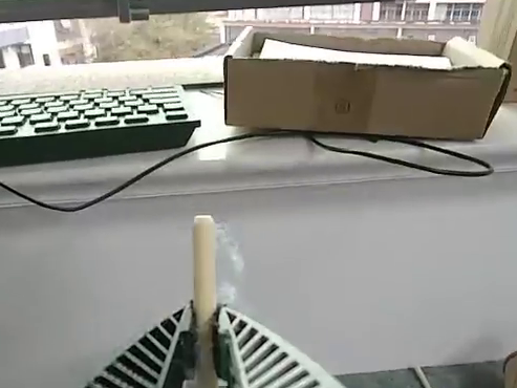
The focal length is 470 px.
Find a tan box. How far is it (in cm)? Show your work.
Location: (340, 97)
Edges: (225, 79), (505, 90)
Apparent span = √((505 - 225)² + (90 - 79)²) = 280 px
Physical span ≈ 17.5 cm
Distance from the camera = focal length · physical span / apparent span = 470 · 17.5 / 280 = 29.4 cm
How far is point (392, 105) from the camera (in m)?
0.31
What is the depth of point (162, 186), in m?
0.32
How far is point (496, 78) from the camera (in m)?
0.29
